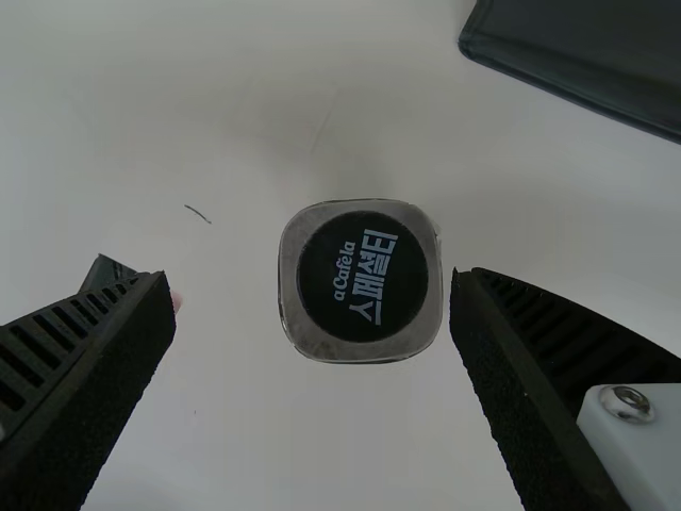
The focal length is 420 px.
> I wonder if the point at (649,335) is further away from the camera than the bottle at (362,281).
yep
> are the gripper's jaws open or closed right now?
the jaws are open, with a gap between them.
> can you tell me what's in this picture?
a view from above of a container with a round black top and korean lettering on a white surface, between two black gripper jaws, with a dark flat object in the top right corner.
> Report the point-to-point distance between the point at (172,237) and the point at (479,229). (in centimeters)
21.2
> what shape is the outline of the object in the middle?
a square with rounded corners
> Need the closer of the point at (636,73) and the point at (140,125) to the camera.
point at (636,73)
